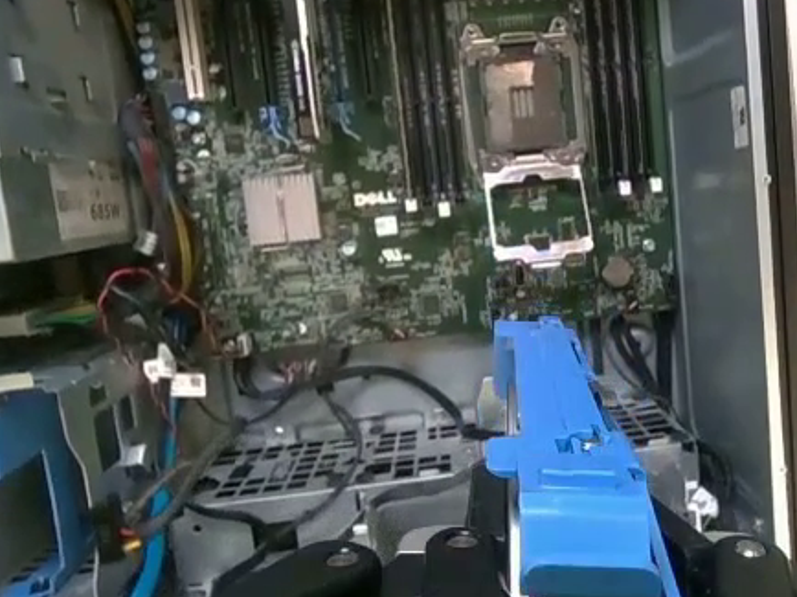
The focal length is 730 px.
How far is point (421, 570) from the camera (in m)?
0.12
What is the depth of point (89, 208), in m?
0.38
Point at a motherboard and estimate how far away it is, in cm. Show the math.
Pixel: (399, 61)
Opposite edges: (170, 124), (660, 62)
Size in pixels = √((660 - 170)² + (124 - 62)²) = 494 px
Actual size ≈ 31.4 cm
Distance = focal length × actual size / size in pixels = 730 × 31.4 / 494 = 46.4 cm
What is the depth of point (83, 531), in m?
0.39
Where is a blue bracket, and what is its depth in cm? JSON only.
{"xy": [592, 539], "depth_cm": 11.1}
